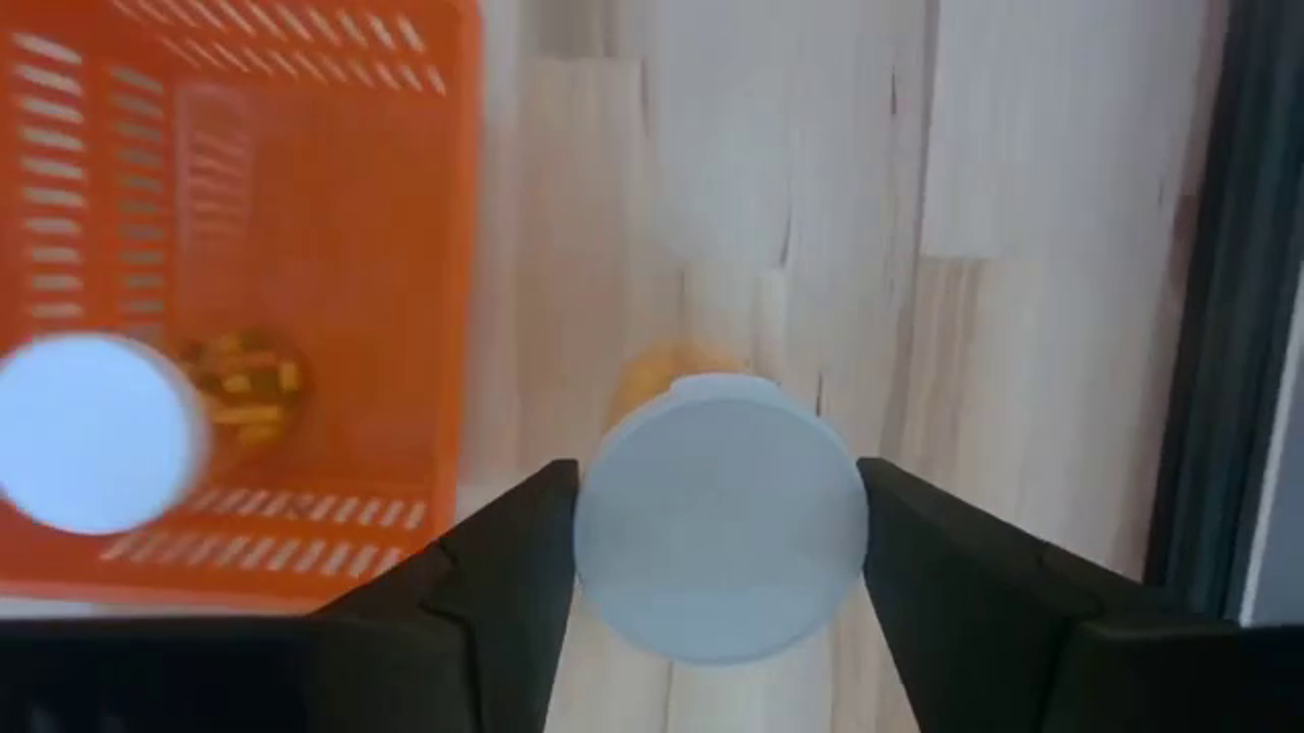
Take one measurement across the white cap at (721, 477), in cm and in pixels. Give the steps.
Real span ≈ 4.4 cm
Edge pixels: (721, 375), (721, 662)
Apparent span = 662 - 375 = 287 px
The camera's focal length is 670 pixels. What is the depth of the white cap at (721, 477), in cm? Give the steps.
Depth = focal length · real span / apparent span = 670 · 4.4 / 287 = 10.3 cm
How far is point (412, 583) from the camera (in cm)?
6.5
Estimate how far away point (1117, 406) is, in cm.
22.9
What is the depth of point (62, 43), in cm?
16.2
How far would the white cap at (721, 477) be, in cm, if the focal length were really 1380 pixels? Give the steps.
Depth = focal length · real span / apparent span = 1380 · 4.4 / 287 = 21.2 cm
